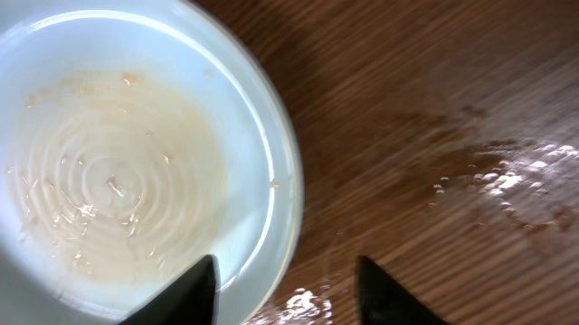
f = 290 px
<question>Which direction, left or right, aligns the end effector with the plate at pixel [151, 170]?</question>
<answer>left</answer>
<question>Please report the distance between the lens and the plate at pixel [151, 170]. Measure in inches. Digits only.</question>
<answer>6.3</answer>
